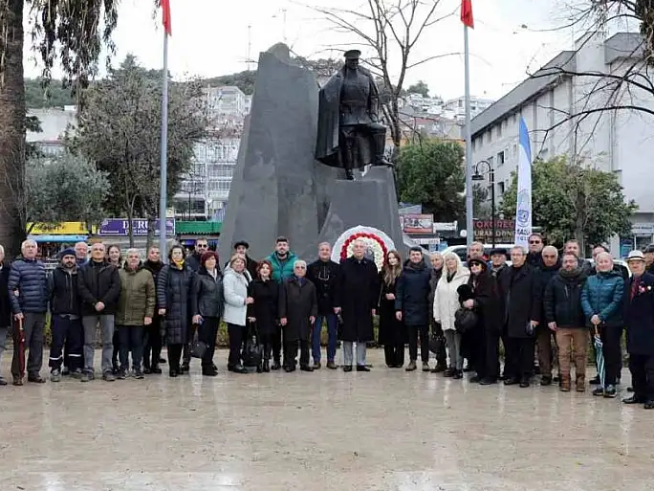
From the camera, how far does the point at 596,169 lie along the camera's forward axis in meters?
47.0

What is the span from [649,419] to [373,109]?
816cm

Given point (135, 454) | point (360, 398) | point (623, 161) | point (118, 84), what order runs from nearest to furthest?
point (135, 454) < point (360, 398) < point (118, 84) < point (623, 161)

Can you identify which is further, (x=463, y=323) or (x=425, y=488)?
(x=463, y=323)

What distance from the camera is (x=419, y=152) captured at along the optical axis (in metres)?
56.6

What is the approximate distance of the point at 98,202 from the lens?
134 feet

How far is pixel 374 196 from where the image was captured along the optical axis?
15.1 metres

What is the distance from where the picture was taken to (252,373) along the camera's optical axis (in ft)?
38.1

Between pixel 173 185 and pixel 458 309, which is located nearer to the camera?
pixel 458 309

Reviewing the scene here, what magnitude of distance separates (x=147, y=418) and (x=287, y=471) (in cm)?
244

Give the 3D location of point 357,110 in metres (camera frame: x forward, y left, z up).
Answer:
(14.86, -0.50, 2.26)

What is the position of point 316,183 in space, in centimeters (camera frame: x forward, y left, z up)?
(1539, 18, 108)

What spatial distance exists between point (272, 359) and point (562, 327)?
14.7 ft

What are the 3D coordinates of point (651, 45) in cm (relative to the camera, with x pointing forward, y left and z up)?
(1752, -636, 391)

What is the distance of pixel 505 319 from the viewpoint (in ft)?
34.8

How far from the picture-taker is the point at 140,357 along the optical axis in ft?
36.3

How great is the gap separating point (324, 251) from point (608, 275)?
3.96m

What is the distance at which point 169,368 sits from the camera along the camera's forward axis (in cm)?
1134

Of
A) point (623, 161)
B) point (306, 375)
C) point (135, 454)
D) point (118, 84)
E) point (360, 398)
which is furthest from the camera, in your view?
point (623, 161)

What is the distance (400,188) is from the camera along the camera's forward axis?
2275 inches

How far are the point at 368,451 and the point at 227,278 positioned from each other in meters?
4.94

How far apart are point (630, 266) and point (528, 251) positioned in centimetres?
194
